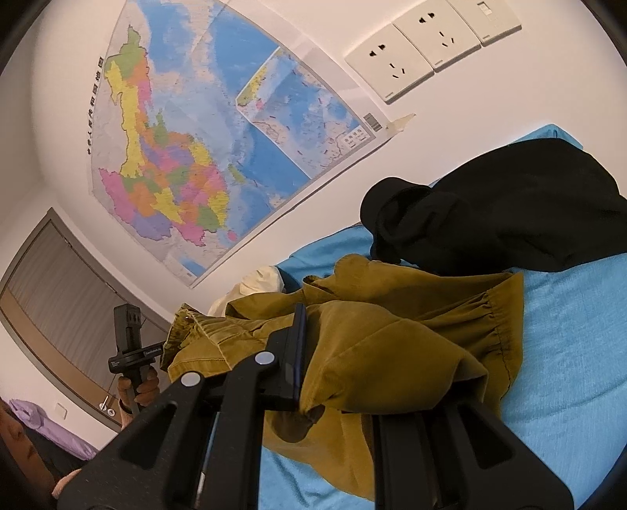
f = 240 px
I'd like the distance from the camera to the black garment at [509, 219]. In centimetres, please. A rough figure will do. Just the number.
17

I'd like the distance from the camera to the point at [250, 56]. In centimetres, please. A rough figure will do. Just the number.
23

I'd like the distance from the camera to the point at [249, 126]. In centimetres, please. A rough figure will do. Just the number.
32

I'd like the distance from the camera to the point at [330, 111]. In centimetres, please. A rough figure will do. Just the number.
27

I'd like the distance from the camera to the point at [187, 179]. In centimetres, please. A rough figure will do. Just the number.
43

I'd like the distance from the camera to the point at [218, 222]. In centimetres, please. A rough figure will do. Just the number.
51

